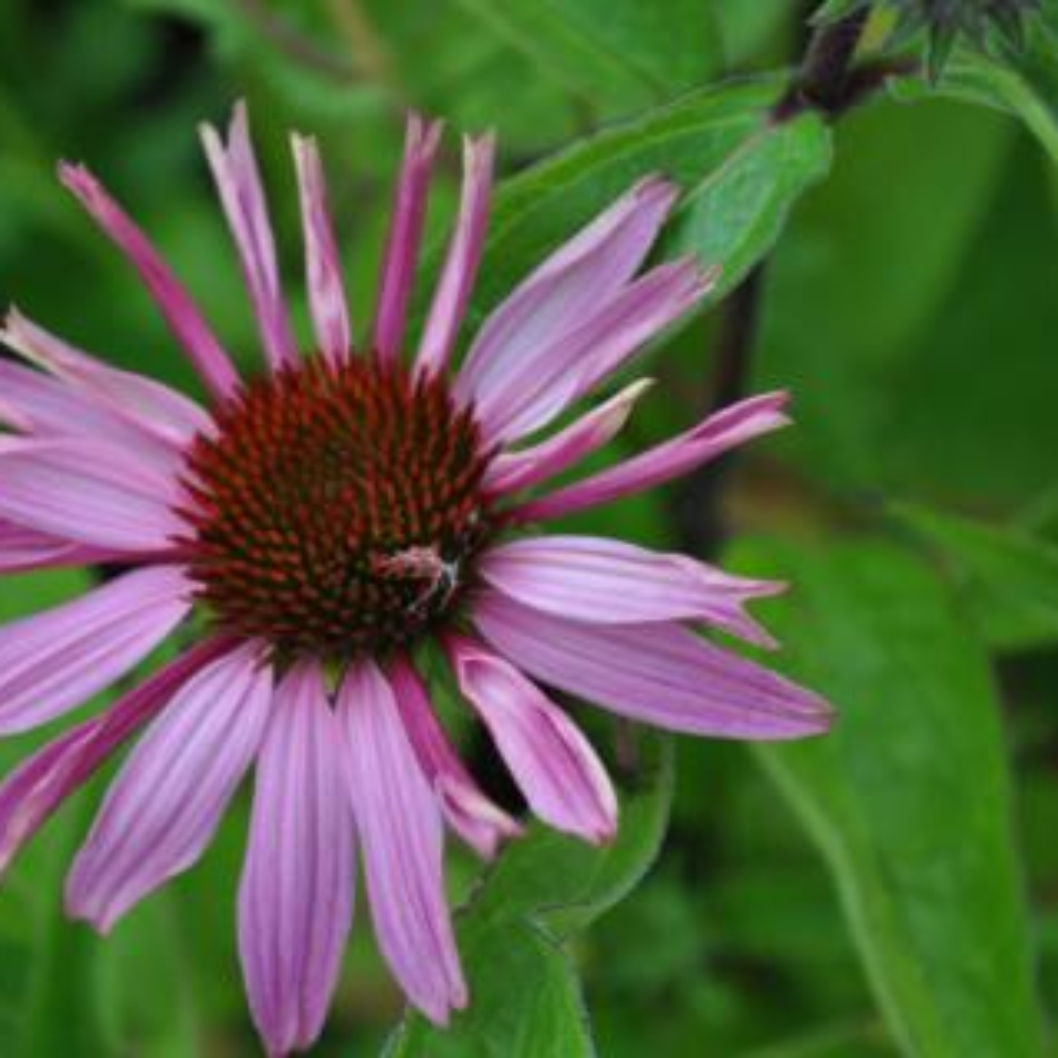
Prompt: Estimate how far from the lens the drooping petal @ (399,844) is.
Response: The drooping petal @ (399,844) sits about 11.6 in away.

Prompt: distance camera the cone center disc florets
Response: Roughly 12.8 in from the viewpoint.

Prompt: If you measured from the camera, would the spot at (684,863) or the spot at (794,648) be closer?
Response: The spot at (794,648) is closer.

Prompt: How far from the spot at (611,220) is the cone center disc florets @ (336,509)?
Response: Around 1.7 in.

Prompt: How far does the camera sit from the spot at (611,220)?
Response: Its depth is about 11.8 in.

Prompt: Estimate the real-world distance between the drooping petal @ (399,844) and the spot at (684,863).
Response: Around 5.8 in, point to point.

